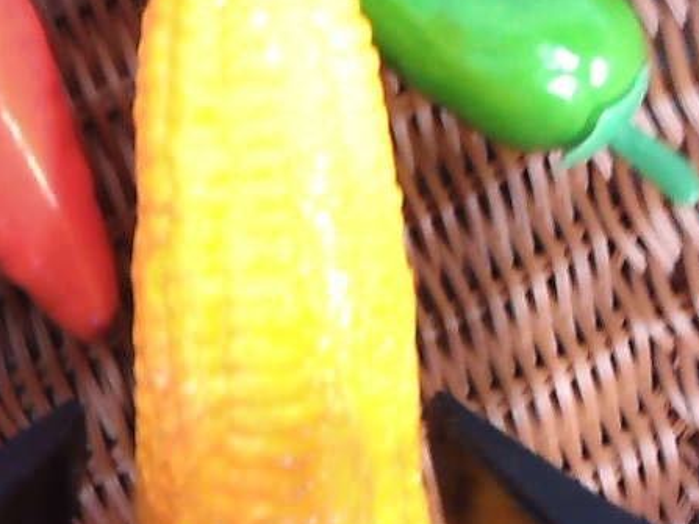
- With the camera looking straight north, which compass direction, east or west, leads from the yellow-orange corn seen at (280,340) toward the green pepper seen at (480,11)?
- East
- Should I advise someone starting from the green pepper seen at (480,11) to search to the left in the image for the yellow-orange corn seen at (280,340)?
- Yes
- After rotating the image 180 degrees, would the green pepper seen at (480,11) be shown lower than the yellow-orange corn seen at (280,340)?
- Yes
